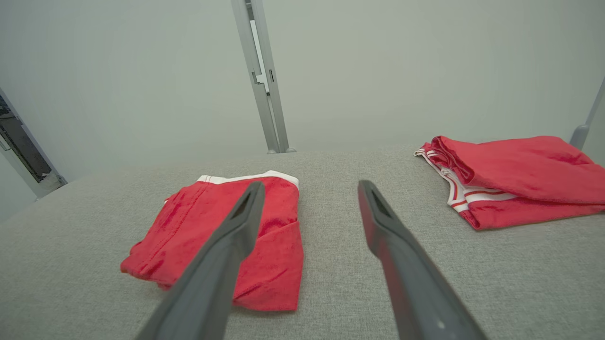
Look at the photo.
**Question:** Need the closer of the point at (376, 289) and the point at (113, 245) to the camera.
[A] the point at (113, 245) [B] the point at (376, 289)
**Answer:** [B]

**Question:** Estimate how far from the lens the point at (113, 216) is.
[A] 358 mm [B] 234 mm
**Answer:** [A]

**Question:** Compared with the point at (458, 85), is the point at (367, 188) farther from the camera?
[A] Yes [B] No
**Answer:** [B]

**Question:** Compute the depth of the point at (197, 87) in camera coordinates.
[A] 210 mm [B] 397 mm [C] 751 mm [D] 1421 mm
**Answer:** [C]

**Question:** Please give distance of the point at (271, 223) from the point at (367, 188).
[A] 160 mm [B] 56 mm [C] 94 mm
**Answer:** [A]

